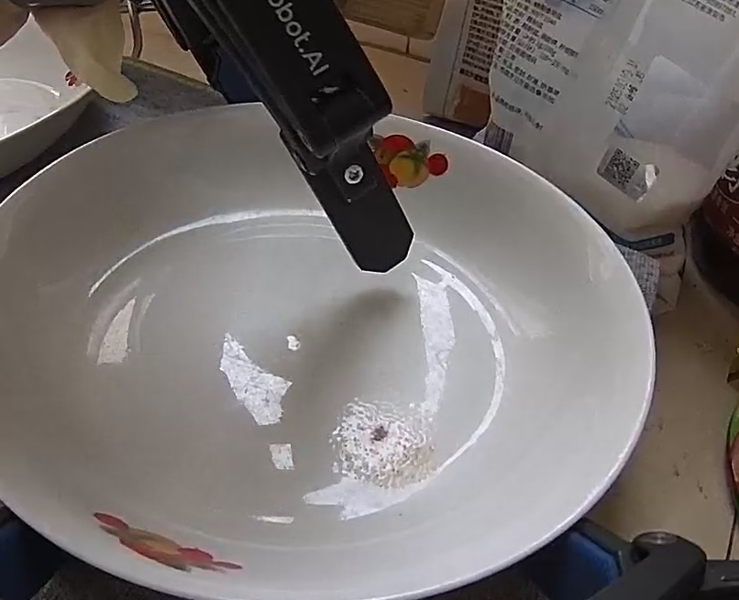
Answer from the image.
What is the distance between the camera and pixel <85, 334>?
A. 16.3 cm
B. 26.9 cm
A.
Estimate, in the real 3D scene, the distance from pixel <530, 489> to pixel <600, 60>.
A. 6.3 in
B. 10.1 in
A.
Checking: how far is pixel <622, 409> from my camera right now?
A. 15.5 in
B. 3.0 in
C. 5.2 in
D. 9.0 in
C.
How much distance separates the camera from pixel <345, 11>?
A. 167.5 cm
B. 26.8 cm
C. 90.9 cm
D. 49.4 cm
B.
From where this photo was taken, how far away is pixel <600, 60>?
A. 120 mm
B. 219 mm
B.
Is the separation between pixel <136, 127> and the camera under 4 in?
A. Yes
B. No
B.
